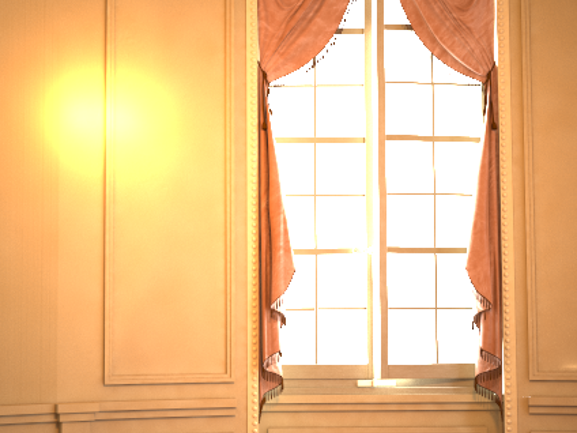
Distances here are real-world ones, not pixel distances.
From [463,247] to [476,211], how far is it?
0.34 metres

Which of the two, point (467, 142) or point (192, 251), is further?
point (467, 142)

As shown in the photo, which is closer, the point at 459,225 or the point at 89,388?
the point at 89,388

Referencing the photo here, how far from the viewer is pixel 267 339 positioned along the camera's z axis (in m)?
6.33

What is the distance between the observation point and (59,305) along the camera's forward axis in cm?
601

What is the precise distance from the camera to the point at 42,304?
597 centimetres

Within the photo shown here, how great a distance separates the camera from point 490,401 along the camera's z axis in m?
6.61

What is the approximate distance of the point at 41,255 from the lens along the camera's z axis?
5.99 m

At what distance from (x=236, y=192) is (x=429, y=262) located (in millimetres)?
1143

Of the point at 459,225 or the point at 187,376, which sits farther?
the point at 459,225

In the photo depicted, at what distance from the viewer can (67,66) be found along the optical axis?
6.14m

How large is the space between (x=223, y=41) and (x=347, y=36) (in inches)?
30.1

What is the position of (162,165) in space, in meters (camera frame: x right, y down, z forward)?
(-0.66, -0.27, 6.32)

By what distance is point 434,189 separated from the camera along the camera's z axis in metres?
6.70

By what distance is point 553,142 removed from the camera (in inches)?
255

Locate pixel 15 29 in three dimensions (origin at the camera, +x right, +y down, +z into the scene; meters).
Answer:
(-1.36, -0.93, 6.01)

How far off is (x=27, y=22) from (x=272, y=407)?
2.42 metres

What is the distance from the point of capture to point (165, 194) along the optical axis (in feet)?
20.7

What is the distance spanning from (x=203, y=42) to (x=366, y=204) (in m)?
1.27

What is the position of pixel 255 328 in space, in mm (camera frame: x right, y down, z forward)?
(-177, 595, 6384)

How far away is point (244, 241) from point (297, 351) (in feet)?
2.35
